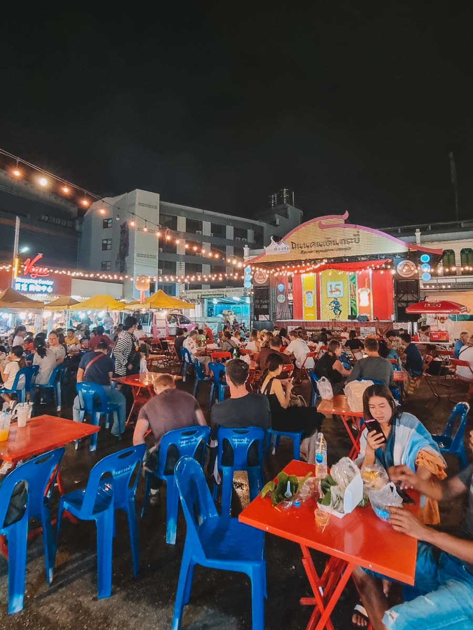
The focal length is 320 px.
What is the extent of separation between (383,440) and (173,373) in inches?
379

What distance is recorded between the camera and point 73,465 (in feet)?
14.1

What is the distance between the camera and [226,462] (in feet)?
10.3

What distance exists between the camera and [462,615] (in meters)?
1.45

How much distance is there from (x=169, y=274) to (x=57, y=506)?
101ft

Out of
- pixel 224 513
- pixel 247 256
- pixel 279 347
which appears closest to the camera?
pixel 224 513

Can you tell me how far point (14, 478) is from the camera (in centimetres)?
206

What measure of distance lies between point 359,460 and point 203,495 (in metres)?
1.30

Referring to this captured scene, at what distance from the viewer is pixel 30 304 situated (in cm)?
1159

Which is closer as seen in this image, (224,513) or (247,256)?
(224,513)

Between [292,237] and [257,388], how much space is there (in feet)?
44.5

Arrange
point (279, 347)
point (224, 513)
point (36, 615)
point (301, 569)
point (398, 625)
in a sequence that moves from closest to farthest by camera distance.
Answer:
point (398, 625) → point (36, 615) → point (301, 569) → point (224, 513) → point (279, 347)

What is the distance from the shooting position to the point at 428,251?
16281 millimetres

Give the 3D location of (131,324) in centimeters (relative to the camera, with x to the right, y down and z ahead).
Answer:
(-211, 19, 630)

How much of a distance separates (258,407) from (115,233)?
30.5 metres

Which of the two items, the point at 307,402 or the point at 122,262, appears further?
the point at 122,262

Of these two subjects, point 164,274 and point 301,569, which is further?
point 164,274

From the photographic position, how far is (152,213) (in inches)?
1200

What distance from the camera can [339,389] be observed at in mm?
6117

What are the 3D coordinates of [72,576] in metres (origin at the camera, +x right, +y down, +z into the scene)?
(-1.28, 2.04, 2.46)

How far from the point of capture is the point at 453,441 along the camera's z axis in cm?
371

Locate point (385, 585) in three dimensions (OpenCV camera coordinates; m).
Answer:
(1.03, 1.87, 2.18)

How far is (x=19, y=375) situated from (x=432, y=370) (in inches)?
409
